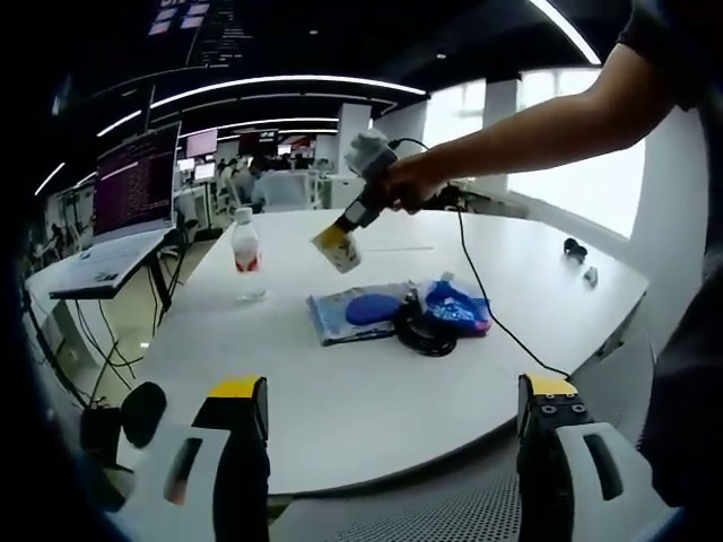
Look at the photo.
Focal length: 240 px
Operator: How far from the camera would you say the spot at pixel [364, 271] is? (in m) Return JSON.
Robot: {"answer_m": 0.581}
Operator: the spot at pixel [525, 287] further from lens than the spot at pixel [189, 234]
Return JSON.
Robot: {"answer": false}
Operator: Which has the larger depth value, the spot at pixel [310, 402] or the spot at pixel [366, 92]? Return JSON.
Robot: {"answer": "spot at pixel [366, 92]"}
